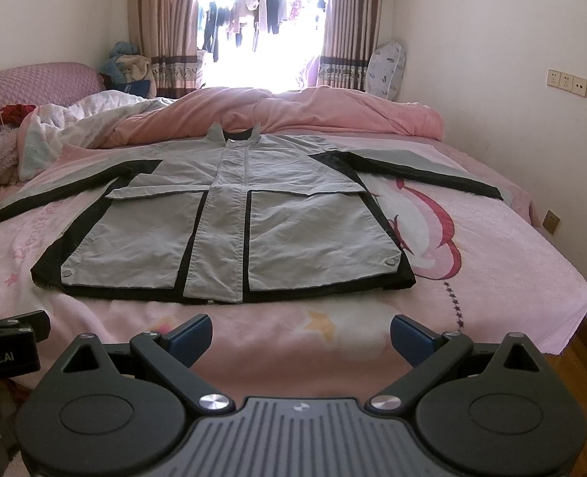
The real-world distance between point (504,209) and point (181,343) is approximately 65 cm.
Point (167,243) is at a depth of 35 cm.
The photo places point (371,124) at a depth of 110 cm.
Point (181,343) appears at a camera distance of 9 cm.
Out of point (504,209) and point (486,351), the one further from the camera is point (504,209).
